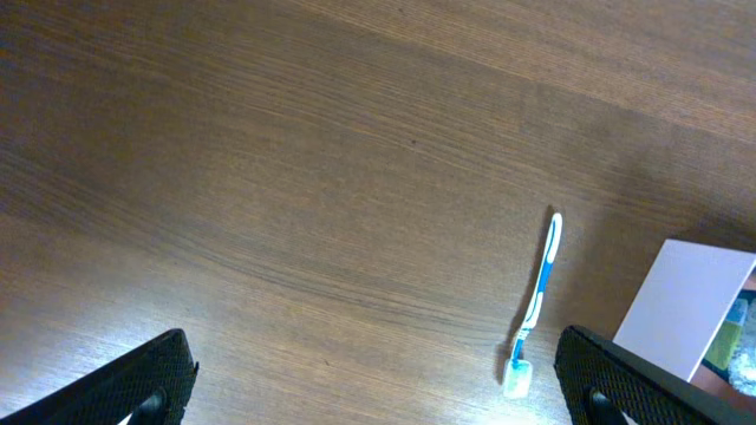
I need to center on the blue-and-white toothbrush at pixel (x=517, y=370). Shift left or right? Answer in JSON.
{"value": "right"}
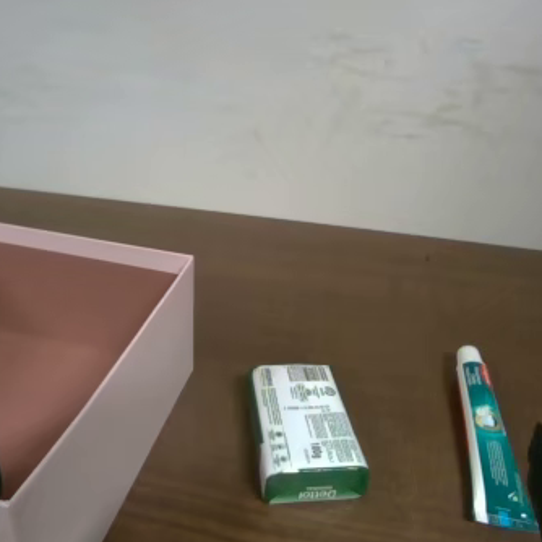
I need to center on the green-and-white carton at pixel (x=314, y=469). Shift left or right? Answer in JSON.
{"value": "right"}
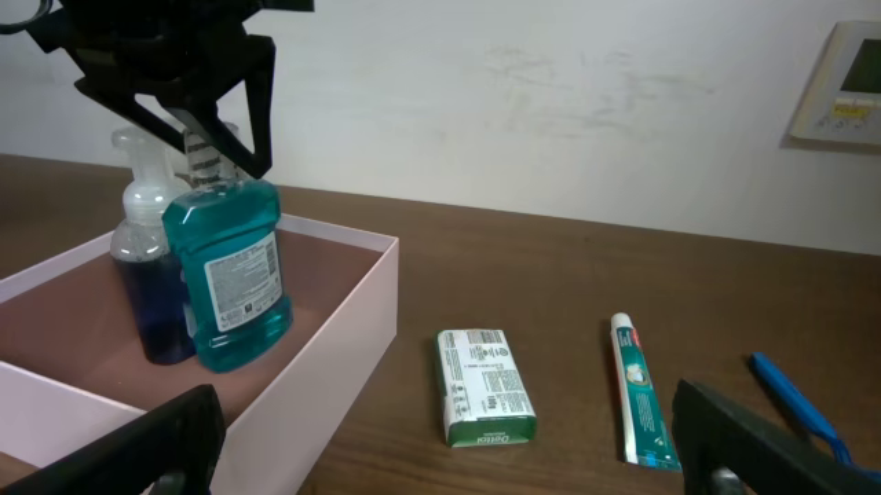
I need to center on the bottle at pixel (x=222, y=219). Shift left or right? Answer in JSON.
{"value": "left"}
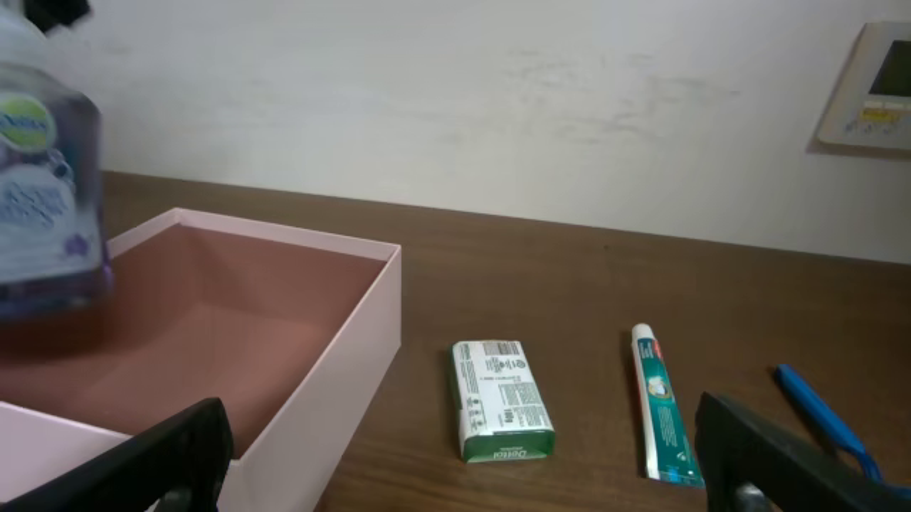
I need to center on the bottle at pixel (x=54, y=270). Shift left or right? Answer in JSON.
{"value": "left"}
